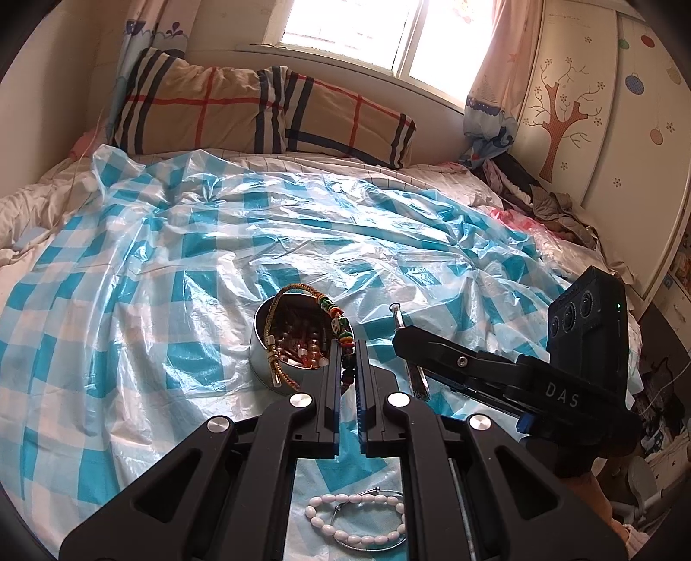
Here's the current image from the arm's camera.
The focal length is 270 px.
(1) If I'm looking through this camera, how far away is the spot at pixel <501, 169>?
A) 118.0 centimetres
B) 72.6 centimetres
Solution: A
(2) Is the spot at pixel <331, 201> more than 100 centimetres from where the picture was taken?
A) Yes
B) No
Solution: B
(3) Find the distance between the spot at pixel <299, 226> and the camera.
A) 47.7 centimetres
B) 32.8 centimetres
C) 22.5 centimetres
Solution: A
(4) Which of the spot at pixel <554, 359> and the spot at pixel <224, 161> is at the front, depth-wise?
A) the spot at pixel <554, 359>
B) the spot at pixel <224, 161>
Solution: A
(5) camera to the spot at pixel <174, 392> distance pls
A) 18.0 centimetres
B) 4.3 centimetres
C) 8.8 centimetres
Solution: A
